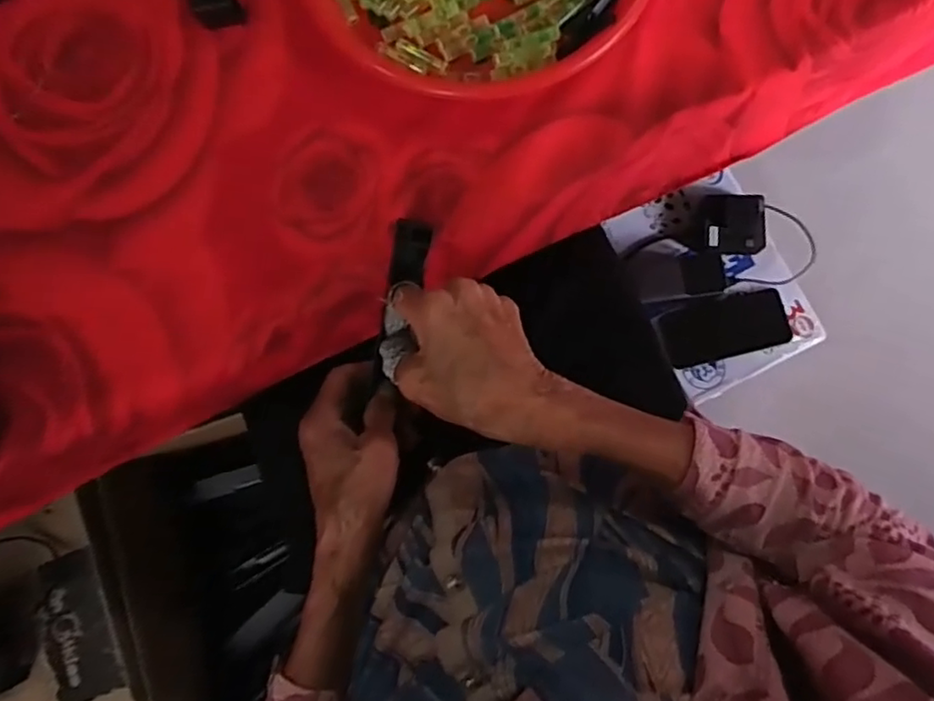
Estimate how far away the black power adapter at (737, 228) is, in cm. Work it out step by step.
Opposite edges: (700, 220), (765, 219)
Actual size across the view ≈ 8.3 cm
Size in the image = sqrt((765 - 700)^2 + (220 - 219)^2) = 65 px
Focal length ≈ 640 px
Depth = focal length * actual size / size in the image = 640 * 8.3 / 65 = 81.7 cm
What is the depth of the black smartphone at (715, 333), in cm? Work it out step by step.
Opposite edges: (660, 341), (784, 308)
Actual size across the view ≈ 16.1 cm
Size in the image = sqrt((784 - 660)^2 + (341 - 308)^2) = 128 px
Depth = focal length * actual size / size in the image = 640 * 16.1 / 128 = 80.5 cm
